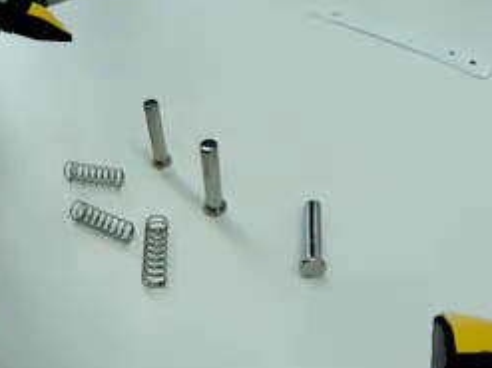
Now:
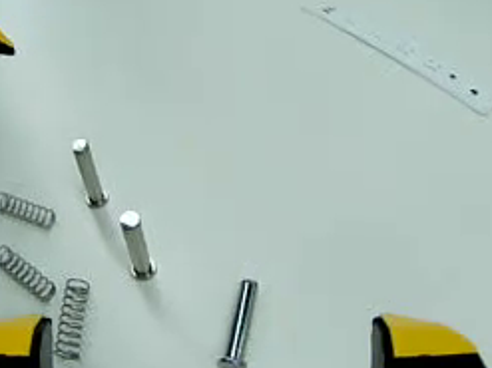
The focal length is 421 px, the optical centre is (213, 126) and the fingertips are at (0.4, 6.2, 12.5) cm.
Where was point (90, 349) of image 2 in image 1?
[174, 276]
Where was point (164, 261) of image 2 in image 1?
[232, 199]
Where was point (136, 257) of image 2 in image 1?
[210, 194]
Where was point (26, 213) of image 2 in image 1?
[96, 176]
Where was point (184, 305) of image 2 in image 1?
[257, 229]
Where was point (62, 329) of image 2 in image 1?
[148, 264]
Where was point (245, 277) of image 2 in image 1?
[309, 199]
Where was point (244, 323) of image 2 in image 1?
[315, 233]
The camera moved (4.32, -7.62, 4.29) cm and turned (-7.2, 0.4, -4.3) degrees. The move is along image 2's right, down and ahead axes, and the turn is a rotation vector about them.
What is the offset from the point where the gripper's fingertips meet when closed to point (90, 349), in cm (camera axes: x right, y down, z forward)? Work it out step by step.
Match in image 1: (174, 276)
Lens distortion: too large to triangulate
Depth: about 22.6 cm
Right of the camera: about -7.6 cm
Down from the camera: about 13.7 cm
Offset = (right, down, depth) - fingertips = (-7.6, 13.7, 22.6) - (0.4, 6.2, 12.5) = (-8.0, 7.5, 10.1) cm
Between the fingers? no
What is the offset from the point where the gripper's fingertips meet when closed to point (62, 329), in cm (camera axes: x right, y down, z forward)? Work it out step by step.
Match in image 1: (148, 264)
Lens distortion: too large to triangulate
Depth: about 23.4 cm
Right of the camera: about -9.6 cm
Down from the camera: about 12.9 cm
Offset = (right, down, depth) - fingertips = (-9.6, 12.9, 23.4) - (0.4, 6.2, 12.5) = (-10.0, 6.7, 10.9) cm
Between the fingers? no
